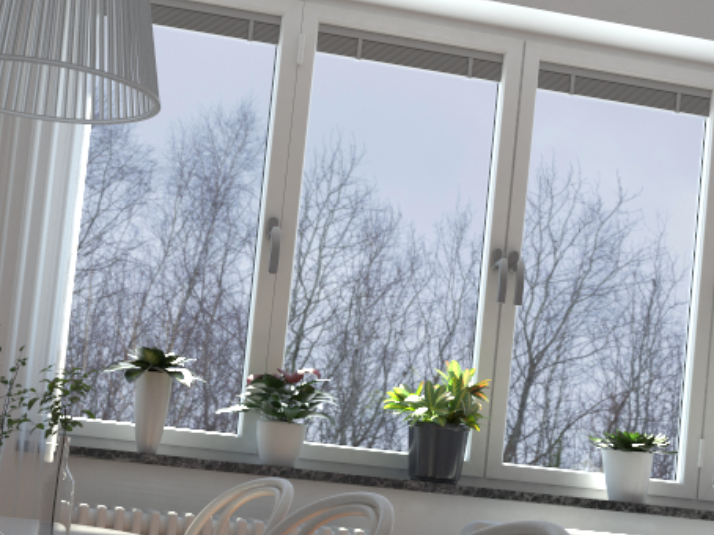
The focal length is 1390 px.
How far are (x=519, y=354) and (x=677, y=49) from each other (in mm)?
1147

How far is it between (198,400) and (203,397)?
2 centimetres

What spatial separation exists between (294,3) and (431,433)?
56.4 inches

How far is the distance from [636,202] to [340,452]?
134 cm

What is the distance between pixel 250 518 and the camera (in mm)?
3955

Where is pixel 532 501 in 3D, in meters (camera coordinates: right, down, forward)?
(0.54, 0.72, 4.29)

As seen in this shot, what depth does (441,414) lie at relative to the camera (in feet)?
13.8

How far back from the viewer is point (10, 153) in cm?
394

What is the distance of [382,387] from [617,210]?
3.36ft

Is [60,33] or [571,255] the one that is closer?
[60,33]

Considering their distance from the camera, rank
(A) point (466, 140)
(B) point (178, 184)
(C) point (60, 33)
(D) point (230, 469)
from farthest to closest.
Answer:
(A) point (466, 140)
(B) point (178, 184)
(D) point (230, 469)
(C) point (60, 33)

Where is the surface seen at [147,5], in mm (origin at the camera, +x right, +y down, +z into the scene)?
(-255, -317, 1705)

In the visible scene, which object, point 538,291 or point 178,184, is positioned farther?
point 538,291

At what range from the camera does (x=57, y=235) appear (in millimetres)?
3931

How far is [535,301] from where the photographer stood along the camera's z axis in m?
4.68

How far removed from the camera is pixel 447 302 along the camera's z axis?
4591 mm

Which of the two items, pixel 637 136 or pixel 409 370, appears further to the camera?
pixel 637 136

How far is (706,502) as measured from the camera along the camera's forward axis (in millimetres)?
4741

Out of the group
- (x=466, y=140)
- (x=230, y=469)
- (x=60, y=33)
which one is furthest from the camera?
(x=466, y=140)

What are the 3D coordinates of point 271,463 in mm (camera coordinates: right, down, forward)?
(-257, 588, 4154)

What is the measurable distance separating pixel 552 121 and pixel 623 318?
700 millimetres

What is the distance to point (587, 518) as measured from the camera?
4.37 metres

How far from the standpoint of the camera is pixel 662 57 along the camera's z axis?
16.0ft
